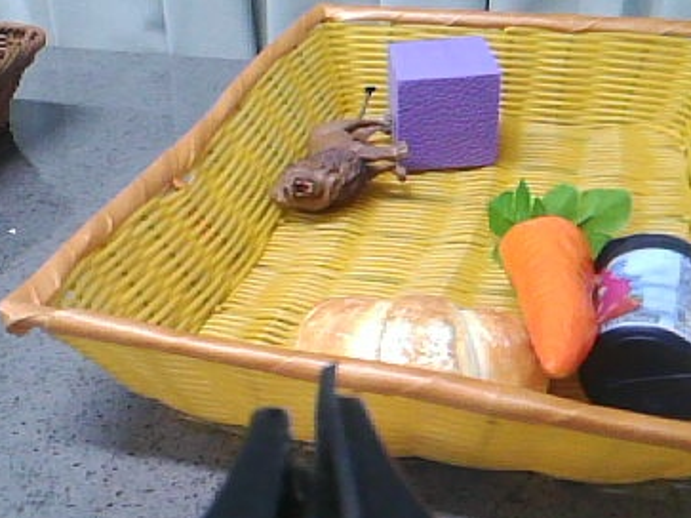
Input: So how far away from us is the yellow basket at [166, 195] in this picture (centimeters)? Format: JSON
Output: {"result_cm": 45.7}
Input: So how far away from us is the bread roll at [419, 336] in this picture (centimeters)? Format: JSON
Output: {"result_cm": 33.1}
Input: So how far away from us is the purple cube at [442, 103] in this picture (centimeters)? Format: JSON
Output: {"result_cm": 54.3}
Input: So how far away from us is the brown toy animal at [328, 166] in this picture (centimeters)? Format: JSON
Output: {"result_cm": 51.6}
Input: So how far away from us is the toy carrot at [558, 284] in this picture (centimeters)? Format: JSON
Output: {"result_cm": 35.6}
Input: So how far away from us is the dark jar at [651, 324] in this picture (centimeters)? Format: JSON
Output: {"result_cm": 34.3}
